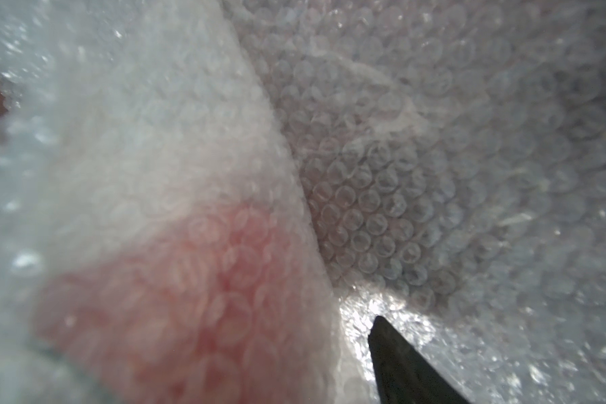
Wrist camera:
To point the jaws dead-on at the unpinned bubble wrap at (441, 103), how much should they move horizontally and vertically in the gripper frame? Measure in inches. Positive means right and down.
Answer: 2.4, -3.1
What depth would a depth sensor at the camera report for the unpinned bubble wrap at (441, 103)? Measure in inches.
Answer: 3.5
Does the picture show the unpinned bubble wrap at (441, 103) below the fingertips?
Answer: no
